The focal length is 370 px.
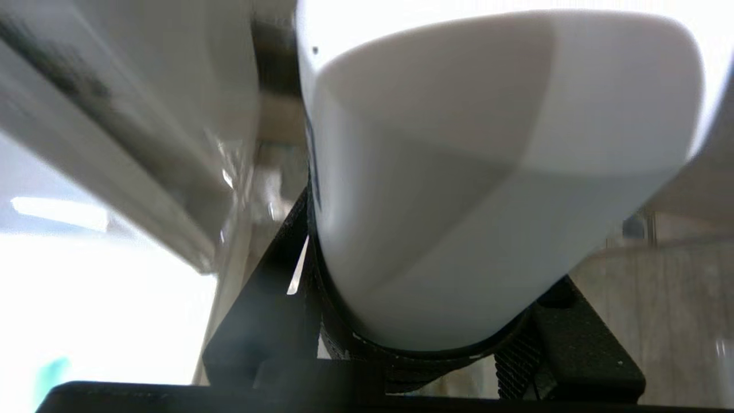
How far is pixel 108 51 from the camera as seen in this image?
169 millimetres

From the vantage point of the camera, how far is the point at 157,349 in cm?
37.4

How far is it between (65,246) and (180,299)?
0.132 m

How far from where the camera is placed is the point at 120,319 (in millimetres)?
376

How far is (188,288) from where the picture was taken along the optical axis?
0.391 metres

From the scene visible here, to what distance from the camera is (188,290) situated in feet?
1.281

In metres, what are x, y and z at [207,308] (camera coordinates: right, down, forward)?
(-0.171, 0.111, 0.389)

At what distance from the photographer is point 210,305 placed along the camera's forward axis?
0.390 m

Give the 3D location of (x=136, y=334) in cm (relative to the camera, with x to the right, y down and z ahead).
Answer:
(-23.9, 13.4, 37.5)

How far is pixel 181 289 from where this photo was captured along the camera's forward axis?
39.0 cm

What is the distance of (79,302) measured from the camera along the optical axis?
374 mm

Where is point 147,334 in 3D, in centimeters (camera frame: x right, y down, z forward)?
(-22.8, 13.4, 37.6)

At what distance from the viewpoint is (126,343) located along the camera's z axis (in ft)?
1.222
